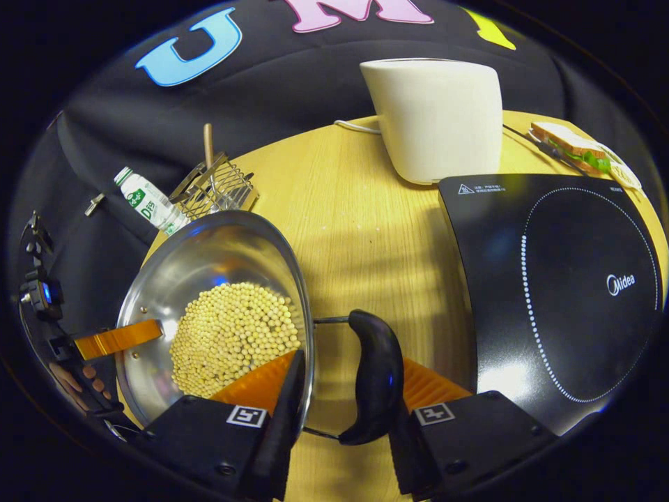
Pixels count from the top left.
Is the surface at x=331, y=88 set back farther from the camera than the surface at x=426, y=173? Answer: yep
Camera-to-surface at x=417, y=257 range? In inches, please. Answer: about 7.4 inches
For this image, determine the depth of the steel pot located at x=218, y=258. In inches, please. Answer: about 9.0 inches
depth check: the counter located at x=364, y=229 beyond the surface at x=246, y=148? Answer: nope
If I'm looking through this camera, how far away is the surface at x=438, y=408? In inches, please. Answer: about 2.2 inches
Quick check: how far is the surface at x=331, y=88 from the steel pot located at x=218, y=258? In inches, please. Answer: about 20.7 inches
